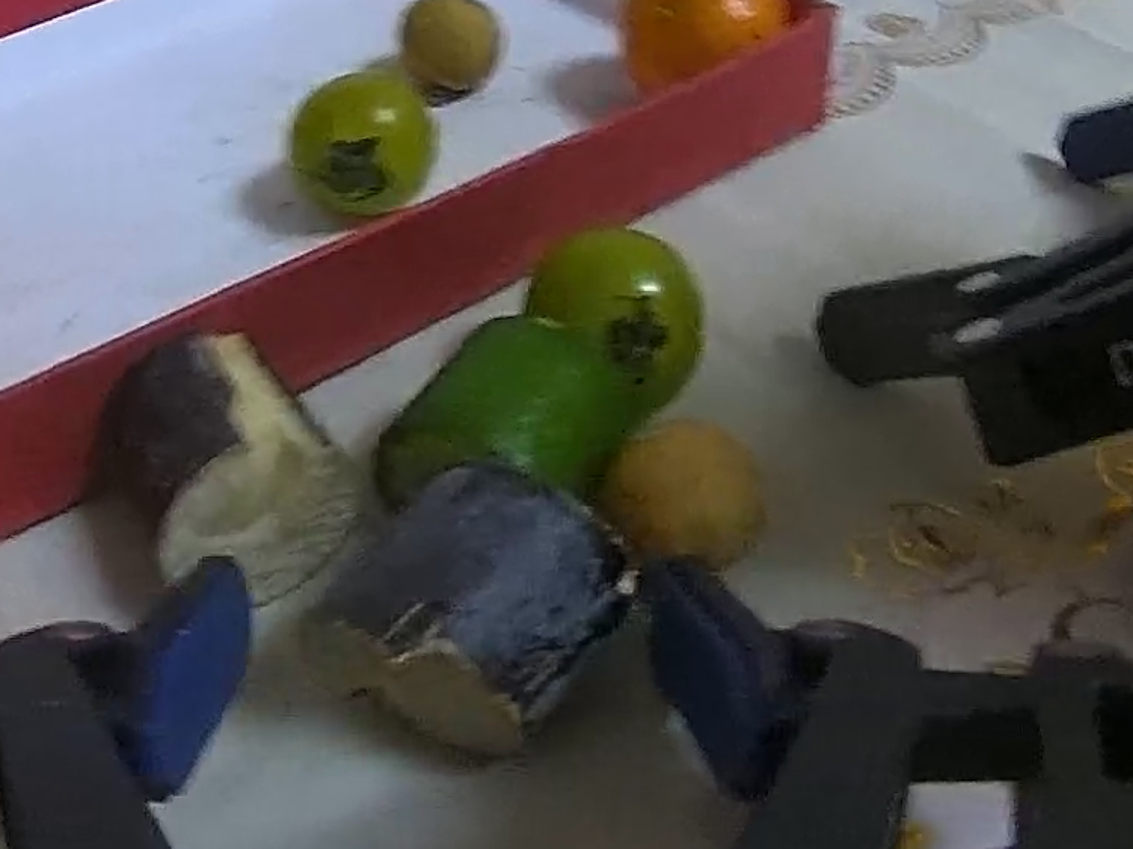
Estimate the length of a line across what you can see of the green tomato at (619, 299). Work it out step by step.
Physical size: about 3.2 cm
Opposite edges: (560, 245), (694, 369)
Size in the image = sqrt((694 - 560)^2 + (369 - 245)^2) = 183 px
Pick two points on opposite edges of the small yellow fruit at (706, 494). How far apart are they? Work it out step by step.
Physical size: about 2.5 cm
Opposite edges: (606, 478), (765, 504)
Size in the image = sqrt((765 - 606)^2 + (504 - 478)^2) = 161 px
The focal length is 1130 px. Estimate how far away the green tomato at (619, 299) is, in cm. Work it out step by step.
Distance from the camera = focal length * physical size / size in the image = 1130 * 3.2 / 183 = 19.8 cm
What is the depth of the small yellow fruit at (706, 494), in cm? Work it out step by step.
Distance from the camera = focal length * physical size / size in the image = 1130 * 2.5 / 161 = 17.5 cm
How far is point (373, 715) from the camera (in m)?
0.157
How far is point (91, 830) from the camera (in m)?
0.068
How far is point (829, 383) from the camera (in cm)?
20.6
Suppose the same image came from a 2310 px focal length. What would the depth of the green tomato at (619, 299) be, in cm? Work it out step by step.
Distance from the camera = focal length * physical size / size in the image = 2310 * 3.2 / 183 = 40.4 cm
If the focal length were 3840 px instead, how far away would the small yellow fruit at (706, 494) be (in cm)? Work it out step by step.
Distance from the camera = focal length * physical size / size in the image = 3840 * 2.5 / 161 = 59.6 cm
